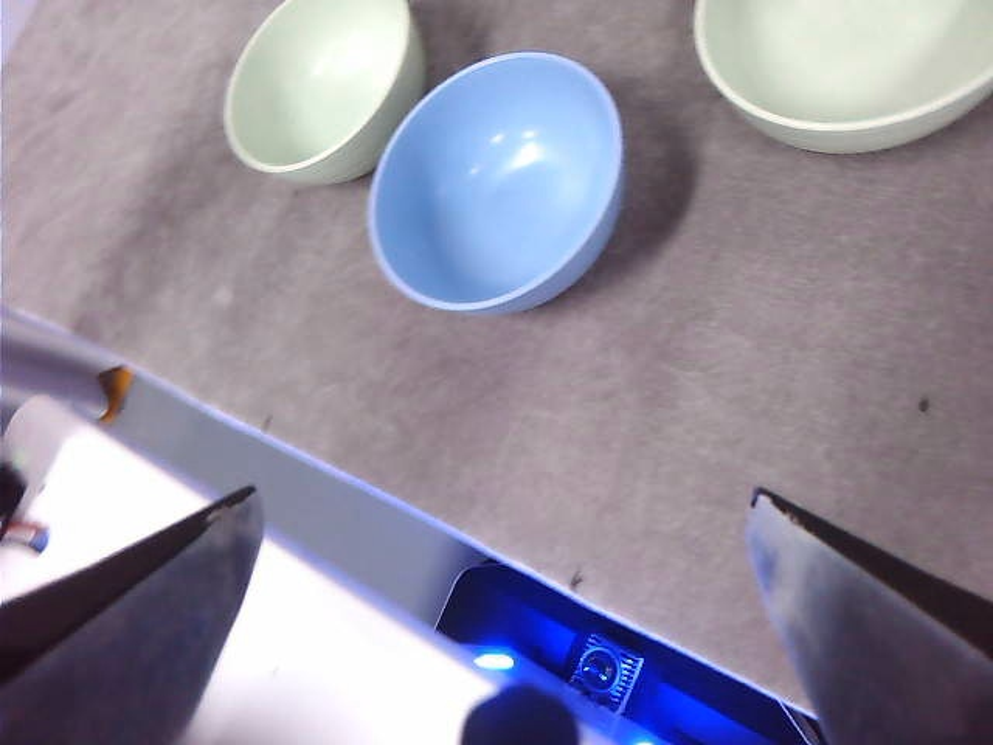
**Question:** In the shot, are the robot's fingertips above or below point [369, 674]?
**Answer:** above

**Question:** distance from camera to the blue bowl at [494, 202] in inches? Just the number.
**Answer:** 15.7

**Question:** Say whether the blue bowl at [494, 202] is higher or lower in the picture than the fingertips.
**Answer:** higher

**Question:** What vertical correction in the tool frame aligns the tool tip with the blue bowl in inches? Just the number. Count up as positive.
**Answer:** 0.7

